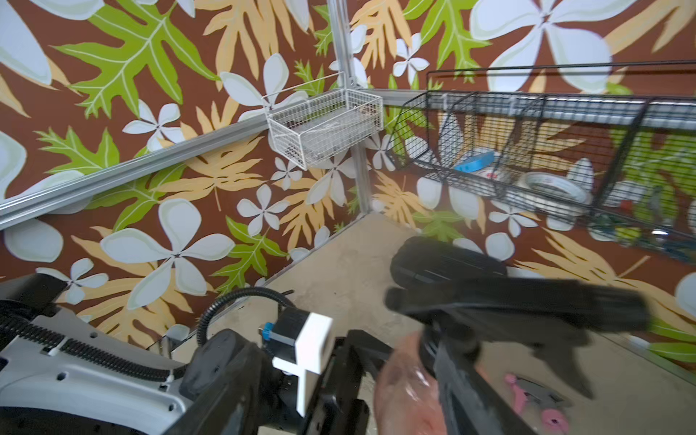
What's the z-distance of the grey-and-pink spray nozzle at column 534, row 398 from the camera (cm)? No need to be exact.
41 centimeters
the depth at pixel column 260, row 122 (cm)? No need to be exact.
60 centimeters
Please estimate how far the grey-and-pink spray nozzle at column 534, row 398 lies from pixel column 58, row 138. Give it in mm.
904 millimeters
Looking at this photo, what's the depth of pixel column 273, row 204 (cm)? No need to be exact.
73 centimeters
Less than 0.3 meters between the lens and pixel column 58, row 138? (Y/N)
N
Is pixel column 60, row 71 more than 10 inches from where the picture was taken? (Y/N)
Y
